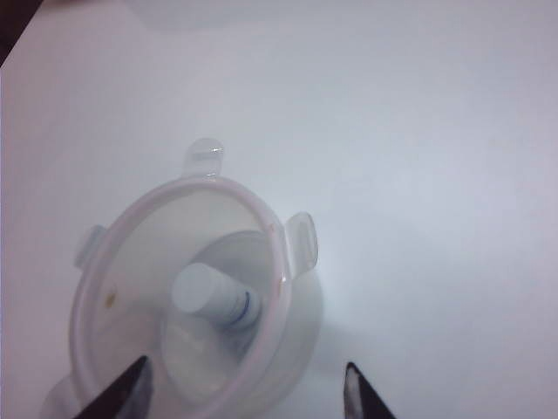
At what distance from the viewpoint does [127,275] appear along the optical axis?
0.307m

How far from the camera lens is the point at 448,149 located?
29.6cm

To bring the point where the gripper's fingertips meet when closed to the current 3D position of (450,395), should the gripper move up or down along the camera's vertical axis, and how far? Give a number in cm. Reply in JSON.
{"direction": "down", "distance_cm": 7.2}

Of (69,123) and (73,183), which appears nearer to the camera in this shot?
(73,183)

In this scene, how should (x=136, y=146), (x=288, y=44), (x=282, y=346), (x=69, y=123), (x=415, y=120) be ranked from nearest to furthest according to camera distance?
(x=282, y=346) < (x=415, y=120) < (x=288, y=44) < (x=136, y=146) < (x=69, y=123)

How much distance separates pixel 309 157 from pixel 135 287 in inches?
7.11

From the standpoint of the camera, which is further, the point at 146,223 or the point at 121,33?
the point at 121,33

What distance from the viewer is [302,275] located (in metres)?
0.303

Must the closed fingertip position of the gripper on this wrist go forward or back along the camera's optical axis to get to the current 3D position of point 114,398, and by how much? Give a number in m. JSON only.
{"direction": "back", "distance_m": 0.017}

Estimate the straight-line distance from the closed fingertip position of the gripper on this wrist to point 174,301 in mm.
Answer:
178

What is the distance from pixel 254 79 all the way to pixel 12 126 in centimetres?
45.0

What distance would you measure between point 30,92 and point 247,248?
552 millimetres

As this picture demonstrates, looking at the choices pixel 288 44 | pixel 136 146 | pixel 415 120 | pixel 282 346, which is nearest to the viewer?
pixel 282 346

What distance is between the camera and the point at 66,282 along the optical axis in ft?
1.378

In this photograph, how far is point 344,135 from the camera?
34.3cm

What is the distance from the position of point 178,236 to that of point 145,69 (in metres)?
0.312

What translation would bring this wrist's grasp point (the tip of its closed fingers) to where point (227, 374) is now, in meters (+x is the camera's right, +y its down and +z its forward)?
(-0.034, 0.087, 0.202)

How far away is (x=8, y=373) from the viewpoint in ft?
1.318

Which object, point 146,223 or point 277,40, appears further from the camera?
point 277,40

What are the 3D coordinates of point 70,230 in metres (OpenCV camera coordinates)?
(-0.243, 0.026, 0.454)

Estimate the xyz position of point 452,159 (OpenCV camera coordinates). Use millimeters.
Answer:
(123, -36, 291)

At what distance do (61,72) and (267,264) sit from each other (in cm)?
53.4

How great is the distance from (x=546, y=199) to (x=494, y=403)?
0.128m

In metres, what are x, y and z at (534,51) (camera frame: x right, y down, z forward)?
(0.190, -0.118, 0.301)

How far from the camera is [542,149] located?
0.877ft

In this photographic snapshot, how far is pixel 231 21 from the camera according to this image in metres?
0.491

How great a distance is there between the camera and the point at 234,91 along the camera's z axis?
17.03 inches
